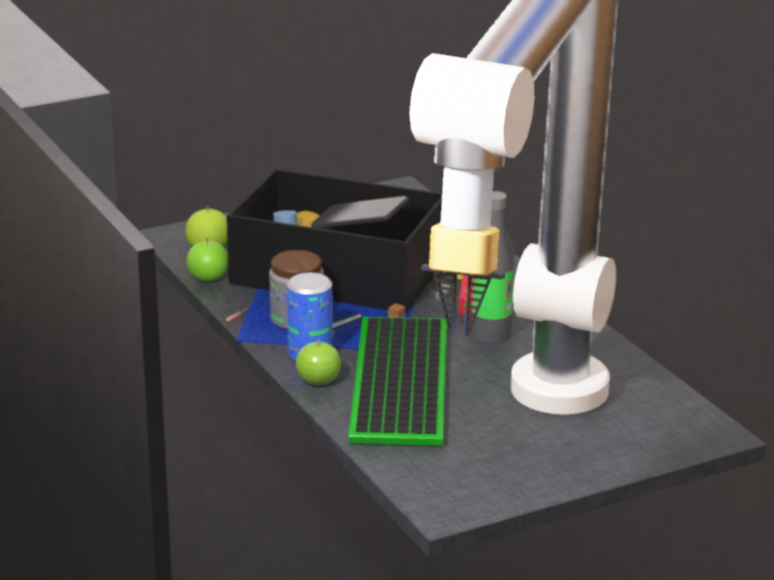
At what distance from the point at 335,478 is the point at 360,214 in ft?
2.98

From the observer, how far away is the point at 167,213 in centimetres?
504.2

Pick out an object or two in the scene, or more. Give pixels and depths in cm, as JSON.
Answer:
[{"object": "bottle", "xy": [498, 291], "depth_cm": 299.2}, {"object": "keyboard", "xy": [400, 382], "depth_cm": 288.7}]

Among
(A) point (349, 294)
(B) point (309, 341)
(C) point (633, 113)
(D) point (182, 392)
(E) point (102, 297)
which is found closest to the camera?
(E) point (102, 297)

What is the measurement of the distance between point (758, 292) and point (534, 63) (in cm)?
236.4

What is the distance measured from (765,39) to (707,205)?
1.32 m

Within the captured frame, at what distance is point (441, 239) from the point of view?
2384mm

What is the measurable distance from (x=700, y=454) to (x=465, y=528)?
37.7 cm

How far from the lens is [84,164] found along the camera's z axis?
429.1cm

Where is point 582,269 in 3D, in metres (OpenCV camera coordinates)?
(0.271, -0.029, 2.769)

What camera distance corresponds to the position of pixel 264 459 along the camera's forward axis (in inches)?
156.86

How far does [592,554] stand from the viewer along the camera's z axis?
369.2 centimetres

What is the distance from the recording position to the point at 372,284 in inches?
122.47

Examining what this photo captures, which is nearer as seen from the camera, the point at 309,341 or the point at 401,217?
the point at 309,341

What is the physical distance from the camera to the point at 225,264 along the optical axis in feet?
10.47

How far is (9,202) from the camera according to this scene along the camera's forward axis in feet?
8.57

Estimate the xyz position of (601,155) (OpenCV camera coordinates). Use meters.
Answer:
(0.291, -0.183, 2.719)

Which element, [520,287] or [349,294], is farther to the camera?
[349,294]
